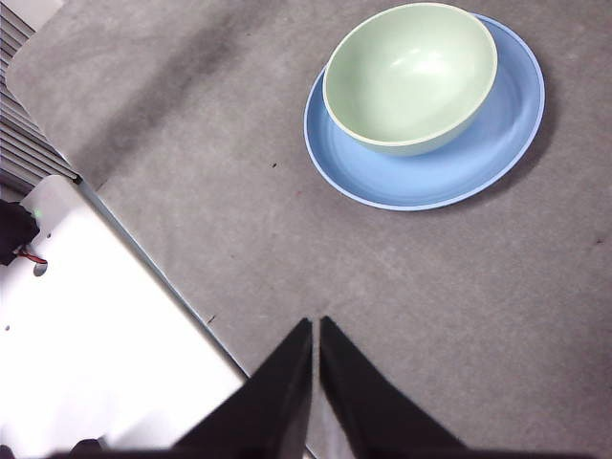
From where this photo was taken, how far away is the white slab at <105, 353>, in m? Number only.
0.406
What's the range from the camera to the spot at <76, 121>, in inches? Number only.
21.3
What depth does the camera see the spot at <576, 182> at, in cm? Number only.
33.0
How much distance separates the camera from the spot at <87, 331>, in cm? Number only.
42.1
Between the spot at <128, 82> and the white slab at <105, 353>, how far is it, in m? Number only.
0.327
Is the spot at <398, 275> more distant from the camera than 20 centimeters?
Yes
